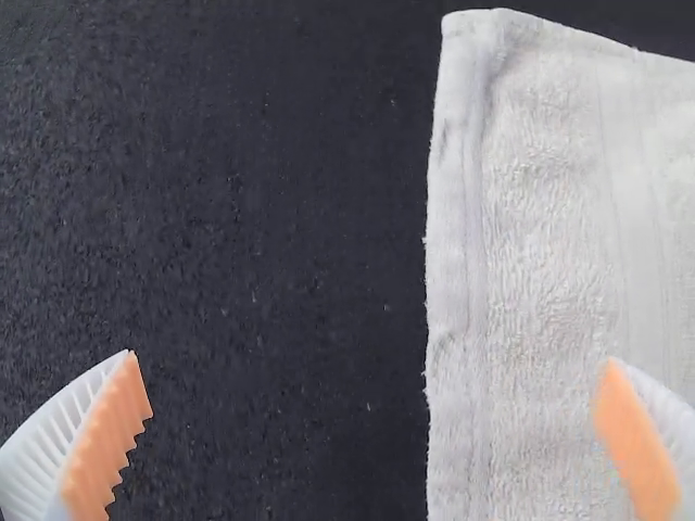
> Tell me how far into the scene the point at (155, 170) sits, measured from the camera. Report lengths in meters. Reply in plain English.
Along the camera's viewing axis, the point at (155, 170) is 0.193 m out.
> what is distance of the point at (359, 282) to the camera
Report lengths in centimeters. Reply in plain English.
From where the picture was taken, the point at (359, 282) is about 18.6 cm away.
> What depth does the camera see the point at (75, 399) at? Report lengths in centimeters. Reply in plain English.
Seen from the camera, the point at (75, 399) lies at a depth of 10.1 cm.
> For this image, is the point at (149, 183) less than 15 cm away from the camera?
no
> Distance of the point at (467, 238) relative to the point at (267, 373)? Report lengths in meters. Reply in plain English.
In the real scene, the point at (267, 373) and the point at (467, 238) are separated by 0.076 m, point to point.
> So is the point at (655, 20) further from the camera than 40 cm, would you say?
no
